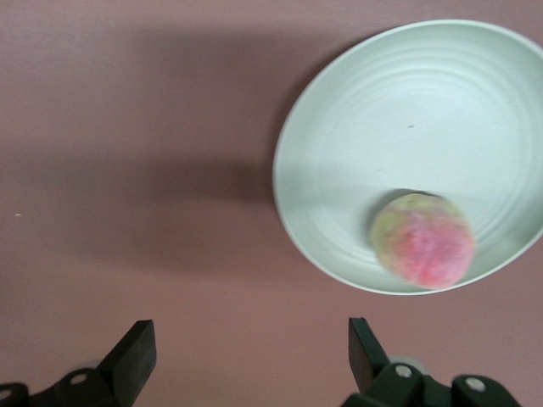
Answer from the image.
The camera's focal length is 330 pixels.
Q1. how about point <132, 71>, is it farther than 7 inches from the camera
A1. yes

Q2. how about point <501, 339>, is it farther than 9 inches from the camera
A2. yes

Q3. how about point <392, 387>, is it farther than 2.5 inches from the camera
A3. yes

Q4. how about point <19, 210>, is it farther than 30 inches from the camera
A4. no

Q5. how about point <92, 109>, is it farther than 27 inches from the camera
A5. no

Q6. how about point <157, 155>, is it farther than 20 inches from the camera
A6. no

